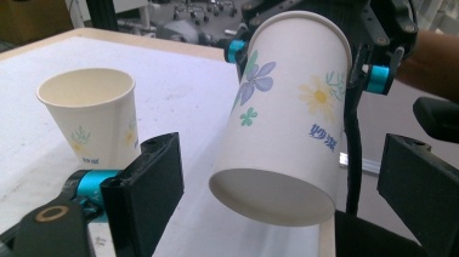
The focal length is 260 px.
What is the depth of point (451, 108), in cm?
33.8
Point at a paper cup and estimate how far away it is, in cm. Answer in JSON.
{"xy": [273, 178], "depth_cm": 9.4}
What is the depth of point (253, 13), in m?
0.188
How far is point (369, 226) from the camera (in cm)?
35.2
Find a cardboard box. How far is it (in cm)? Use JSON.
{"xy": [34, 20], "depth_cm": 194.7}
